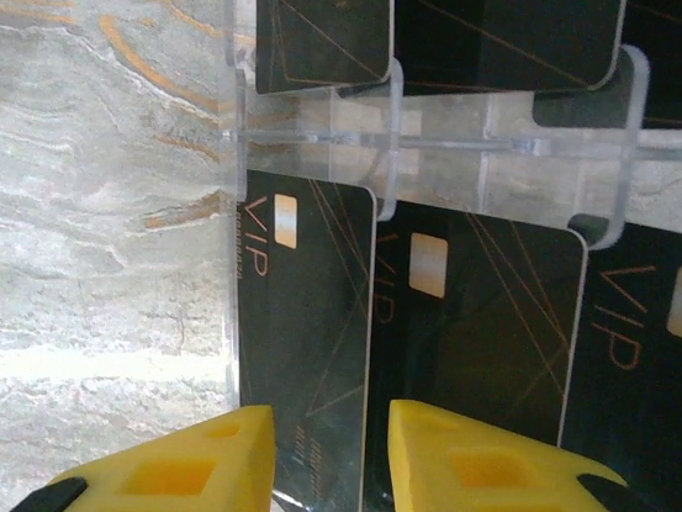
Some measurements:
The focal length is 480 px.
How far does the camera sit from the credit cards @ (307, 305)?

around 4.0 inches

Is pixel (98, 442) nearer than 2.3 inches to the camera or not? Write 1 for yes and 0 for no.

0

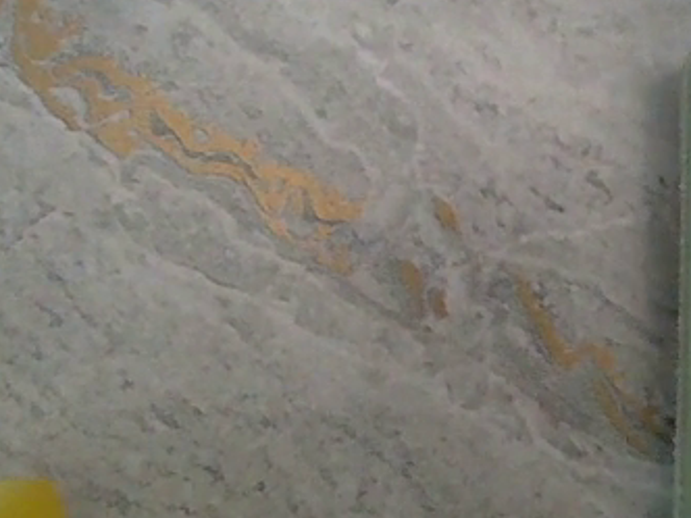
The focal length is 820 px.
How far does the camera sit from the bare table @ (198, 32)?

around 4.2 inches

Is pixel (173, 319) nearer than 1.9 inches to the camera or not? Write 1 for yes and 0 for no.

0

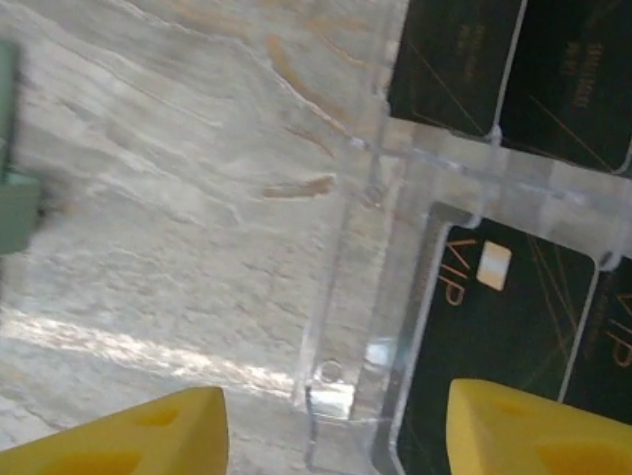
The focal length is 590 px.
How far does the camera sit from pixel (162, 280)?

around 7.9 inches

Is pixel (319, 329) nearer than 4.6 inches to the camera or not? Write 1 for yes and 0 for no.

0

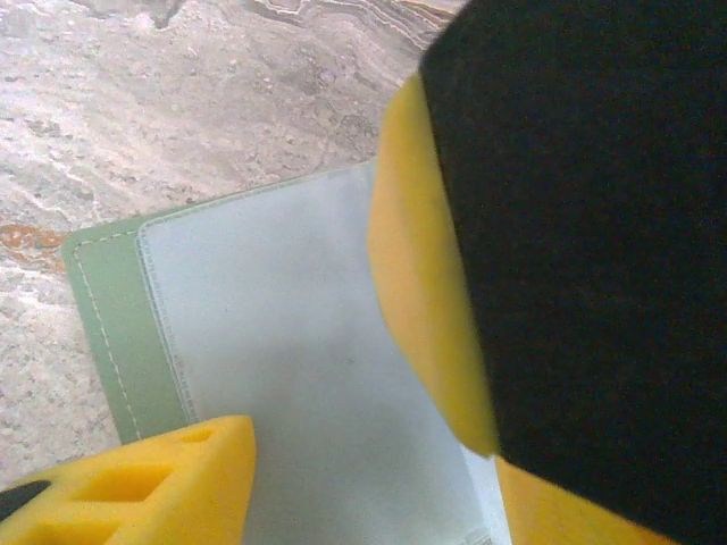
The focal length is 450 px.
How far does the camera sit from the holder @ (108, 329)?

around 4.0 inches

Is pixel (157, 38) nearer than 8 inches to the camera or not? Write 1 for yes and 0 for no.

1

